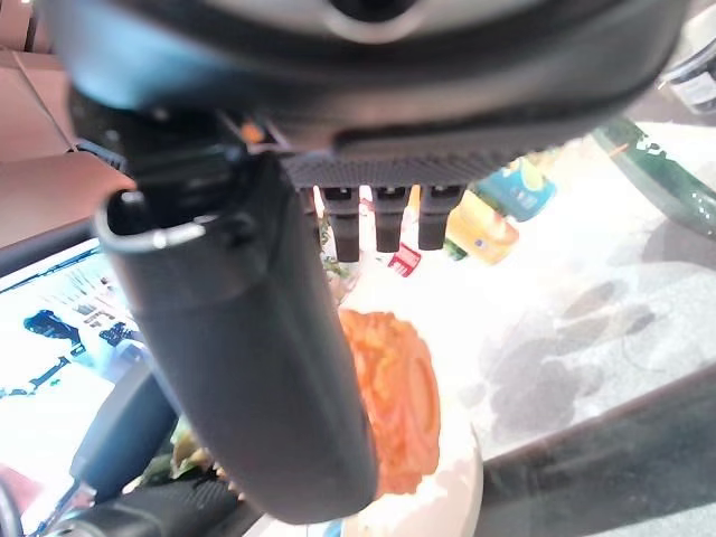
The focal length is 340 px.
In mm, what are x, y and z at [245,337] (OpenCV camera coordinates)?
(-19, 10, 59)

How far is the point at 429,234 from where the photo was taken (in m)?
0.154

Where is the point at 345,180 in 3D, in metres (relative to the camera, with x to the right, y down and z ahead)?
(-0.002, -0.023, 0.080)

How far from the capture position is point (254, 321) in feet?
0.190

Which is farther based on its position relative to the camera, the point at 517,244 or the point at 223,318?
the point at 517,244

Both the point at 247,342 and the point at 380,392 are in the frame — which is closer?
the point at 247,342

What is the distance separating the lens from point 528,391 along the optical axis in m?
0.296

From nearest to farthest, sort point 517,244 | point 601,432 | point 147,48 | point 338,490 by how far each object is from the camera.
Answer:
point 147,48, point 338,490, point 601,432, point 517,244

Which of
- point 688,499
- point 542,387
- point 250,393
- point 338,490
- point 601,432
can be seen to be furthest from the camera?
point 542,387

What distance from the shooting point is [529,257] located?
399 mm

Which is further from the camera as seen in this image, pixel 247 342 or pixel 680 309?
pixel 680 309

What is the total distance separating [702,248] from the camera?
0.247 metres

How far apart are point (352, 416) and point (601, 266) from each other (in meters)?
0.320

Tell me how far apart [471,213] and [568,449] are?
251 mm

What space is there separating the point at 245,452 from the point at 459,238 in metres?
0.384

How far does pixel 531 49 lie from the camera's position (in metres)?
0.043

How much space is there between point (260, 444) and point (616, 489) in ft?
0.820

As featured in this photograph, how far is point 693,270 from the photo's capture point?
24.2 cm

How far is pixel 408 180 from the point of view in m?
0.085

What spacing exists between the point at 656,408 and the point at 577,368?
5.9 centimetres

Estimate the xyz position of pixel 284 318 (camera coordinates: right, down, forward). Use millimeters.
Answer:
(-13, 7, 61)

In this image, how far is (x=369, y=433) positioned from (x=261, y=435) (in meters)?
0.034

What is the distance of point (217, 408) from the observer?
2.57 inches
